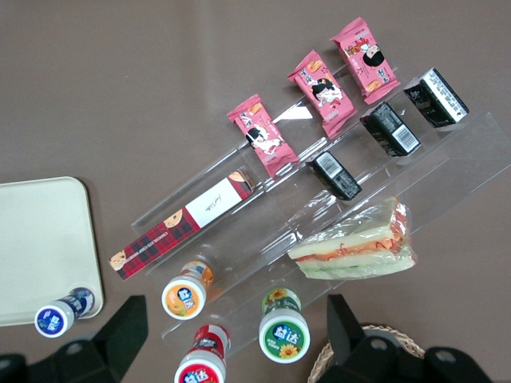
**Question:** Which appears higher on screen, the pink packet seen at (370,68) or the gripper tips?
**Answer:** The pink packet seen at (370,68)

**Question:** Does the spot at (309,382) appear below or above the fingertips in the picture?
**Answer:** Below

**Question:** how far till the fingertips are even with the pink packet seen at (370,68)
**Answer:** About 34 centimetres

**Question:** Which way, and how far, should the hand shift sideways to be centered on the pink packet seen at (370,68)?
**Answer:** 18 centimetres right

